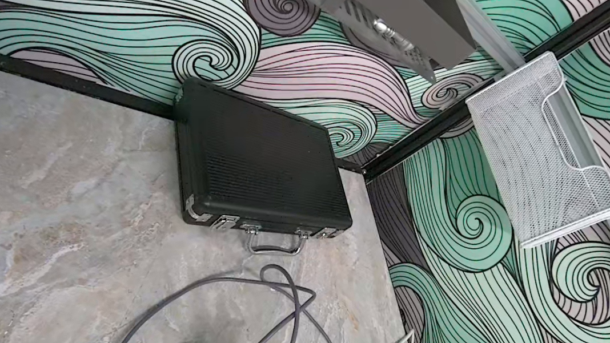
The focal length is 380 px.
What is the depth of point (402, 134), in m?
0.872
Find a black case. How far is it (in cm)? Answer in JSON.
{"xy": [257, 160], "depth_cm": 59.5}
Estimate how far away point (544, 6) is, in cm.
61.0
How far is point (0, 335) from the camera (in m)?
0.359
